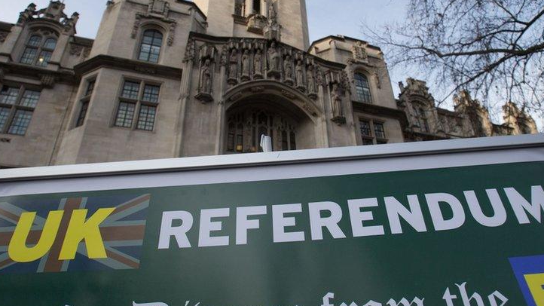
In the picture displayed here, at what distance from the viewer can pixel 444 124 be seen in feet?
76.2

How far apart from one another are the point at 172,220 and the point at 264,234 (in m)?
0.83

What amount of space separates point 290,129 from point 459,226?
14208 mm

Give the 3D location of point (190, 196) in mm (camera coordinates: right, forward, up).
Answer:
(-724, 3091, -383)

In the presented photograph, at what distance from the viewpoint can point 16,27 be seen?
17312mm

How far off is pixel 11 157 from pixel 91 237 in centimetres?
1377

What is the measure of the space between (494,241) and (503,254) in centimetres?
11

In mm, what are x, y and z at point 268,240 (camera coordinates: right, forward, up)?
(-22, 2797, -705)

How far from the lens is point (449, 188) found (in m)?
2.92

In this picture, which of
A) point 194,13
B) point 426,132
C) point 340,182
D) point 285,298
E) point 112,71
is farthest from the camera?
point 426,132

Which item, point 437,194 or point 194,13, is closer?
point 437,194

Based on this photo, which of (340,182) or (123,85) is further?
(123,85)

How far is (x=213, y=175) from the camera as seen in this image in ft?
10.4

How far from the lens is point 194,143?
1324 centimetres

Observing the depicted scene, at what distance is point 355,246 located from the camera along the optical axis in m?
2.73

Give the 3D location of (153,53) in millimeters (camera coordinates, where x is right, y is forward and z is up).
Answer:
(-5643, 16453, 4754)

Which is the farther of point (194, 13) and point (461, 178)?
point (194, 13)

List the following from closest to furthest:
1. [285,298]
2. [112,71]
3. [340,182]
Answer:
[285,298] < [340,182] < [112,71]

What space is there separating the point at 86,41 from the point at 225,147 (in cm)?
990

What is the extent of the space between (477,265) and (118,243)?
113 inches

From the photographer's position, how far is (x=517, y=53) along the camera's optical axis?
910 centimetres

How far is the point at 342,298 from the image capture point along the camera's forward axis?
8.32 feet

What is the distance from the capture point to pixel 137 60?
1514 cm
